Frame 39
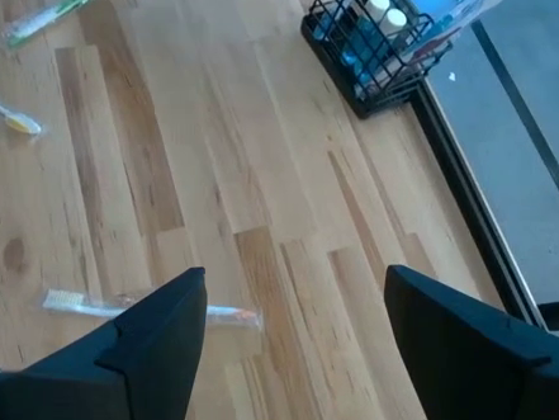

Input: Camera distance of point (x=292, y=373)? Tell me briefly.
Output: Point (x=292, y=373) is at a depth of 38.6 cm.
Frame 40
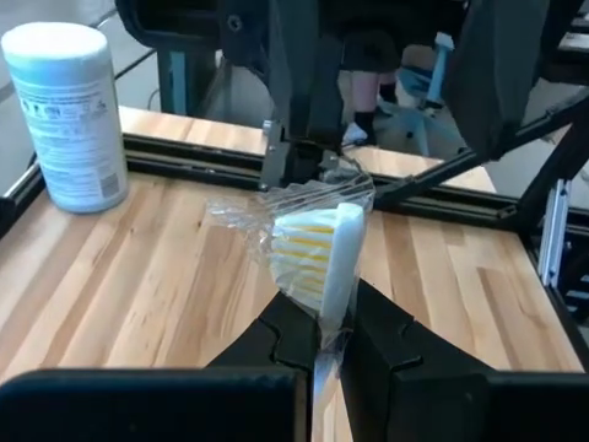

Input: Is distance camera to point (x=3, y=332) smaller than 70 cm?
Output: yep
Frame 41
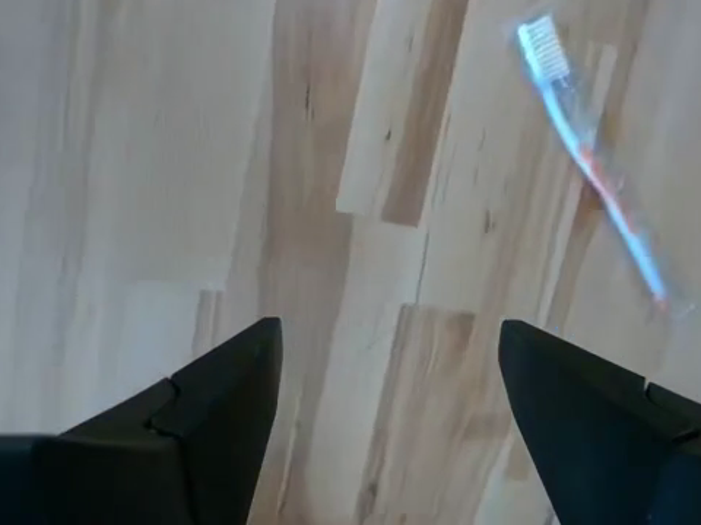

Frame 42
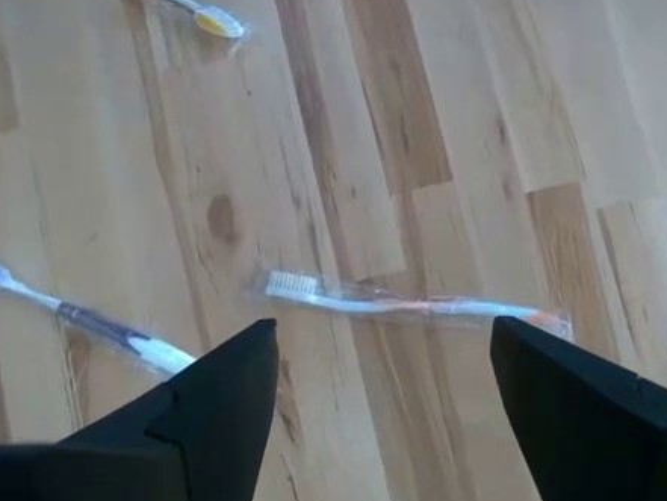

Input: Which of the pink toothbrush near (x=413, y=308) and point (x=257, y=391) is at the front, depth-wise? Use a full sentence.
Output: Of the pink toothbrush near (x=413, y=308) and point (x=257, y=391), the lower depth value goes to point (x=257, y=391).
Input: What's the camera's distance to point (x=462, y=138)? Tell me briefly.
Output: Point (x=462, y=138) sits 32.5 cm from the camera.
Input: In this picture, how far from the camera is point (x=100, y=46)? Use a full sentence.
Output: Relative to the camera, point (x=100, y=46) sits at a depth of 33.1 cm.
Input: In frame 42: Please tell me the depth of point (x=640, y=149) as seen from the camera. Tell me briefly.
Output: By my estimate, point (x=640, y=149) is 32.4 cm from the camera.
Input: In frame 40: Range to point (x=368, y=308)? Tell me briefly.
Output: The z-distance from the camera to point (x=368, y=308) is 8.0 cm.
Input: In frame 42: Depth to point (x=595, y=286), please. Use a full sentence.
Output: The estimated depth of point (x=595, y=286) from the camera is 31.5 cm.
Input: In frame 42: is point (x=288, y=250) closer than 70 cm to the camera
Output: yep
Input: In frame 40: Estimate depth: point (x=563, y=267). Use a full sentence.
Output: Relative to the camera, point (x=563, y=267) sits at a depth of 67.6 cm.
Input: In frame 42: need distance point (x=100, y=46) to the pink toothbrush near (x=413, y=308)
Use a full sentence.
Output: Measured in 3D, the distance from point (x=100, y=46) to the pink toothbrush near (x=413, y=308) is 27.2 cm.
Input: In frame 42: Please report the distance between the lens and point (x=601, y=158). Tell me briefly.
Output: By my estimate, point (x=601, y=158) is 32.4 cm from the camera.
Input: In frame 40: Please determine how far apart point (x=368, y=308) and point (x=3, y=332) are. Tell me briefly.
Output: Going straight from point (x=368, y=308) to point (x=3, y=332) covers 45.9 cm.
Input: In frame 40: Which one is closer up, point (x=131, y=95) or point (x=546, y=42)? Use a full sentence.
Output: Of point (x=131, y=95) and point (x=546, y=42), the lower depth value goes to point (x=546, y=42).
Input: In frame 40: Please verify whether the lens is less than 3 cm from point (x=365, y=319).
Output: nope
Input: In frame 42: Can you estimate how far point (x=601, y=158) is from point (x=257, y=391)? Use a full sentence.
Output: In the real scene, point (x=257, y=391) and point (x=601, y=158) are separated by 31.7 cm, point to point.
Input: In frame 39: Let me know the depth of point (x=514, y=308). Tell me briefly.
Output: Point (x=514, y=308) appears at a camera distance of 46.8 cm.
